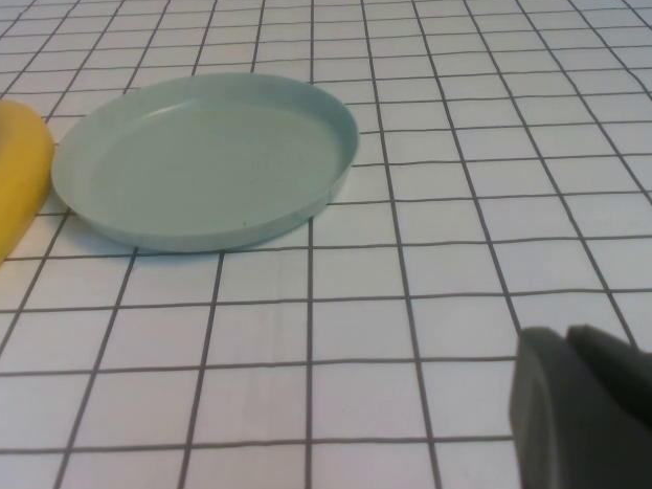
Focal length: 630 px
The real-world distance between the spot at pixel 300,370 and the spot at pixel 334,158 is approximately 178 millimetres.
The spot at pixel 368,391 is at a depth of 283 millimetres.
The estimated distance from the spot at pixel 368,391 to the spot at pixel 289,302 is 70 millimetres.
